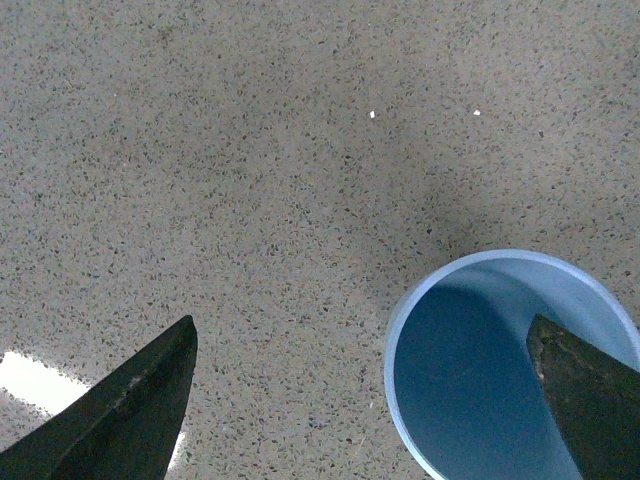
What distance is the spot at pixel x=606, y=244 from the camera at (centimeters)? 22.3 cm.
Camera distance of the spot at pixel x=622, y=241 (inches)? 8.8 in.
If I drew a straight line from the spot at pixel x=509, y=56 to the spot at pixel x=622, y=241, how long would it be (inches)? 5.1 in.
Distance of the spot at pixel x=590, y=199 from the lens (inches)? 9.0 in.
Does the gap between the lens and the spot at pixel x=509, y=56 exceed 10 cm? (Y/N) Y.
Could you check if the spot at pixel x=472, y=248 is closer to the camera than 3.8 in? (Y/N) N.
